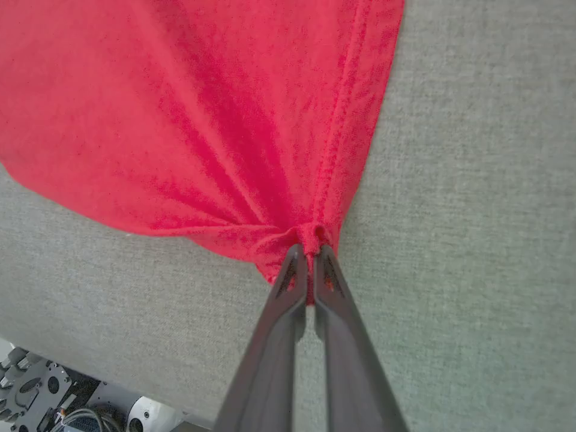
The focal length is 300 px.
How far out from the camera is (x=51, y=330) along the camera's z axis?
0.553 feet

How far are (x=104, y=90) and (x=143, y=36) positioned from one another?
0.099ft

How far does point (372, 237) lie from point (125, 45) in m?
0.13

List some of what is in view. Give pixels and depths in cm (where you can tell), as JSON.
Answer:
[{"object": "wheel", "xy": [7, 378]}, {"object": "red shirt", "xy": [169, 102], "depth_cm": 12.5}]

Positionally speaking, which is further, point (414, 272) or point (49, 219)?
point (49, 219)

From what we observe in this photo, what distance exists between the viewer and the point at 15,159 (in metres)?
0.16

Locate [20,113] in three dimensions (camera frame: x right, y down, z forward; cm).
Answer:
(-13.6, -5.2, 15.5)

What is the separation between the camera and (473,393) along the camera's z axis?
96 mm

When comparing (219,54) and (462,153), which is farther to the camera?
(219,54)

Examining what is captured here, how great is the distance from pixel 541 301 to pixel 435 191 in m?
0.05

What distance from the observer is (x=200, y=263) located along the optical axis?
0.13 meters

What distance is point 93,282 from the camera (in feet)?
0.50

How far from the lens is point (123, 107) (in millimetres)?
134

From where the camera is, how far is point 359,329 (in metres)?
0.07

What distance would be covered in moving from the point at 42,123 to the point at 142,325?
0.362 feet

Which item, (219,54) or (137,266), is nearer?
(219,54)

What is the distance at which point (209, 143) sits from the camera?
0.12 m

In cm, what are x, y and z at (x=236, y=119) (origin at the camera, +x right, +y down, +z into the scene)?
(-2.0, -3.7, 11.7)
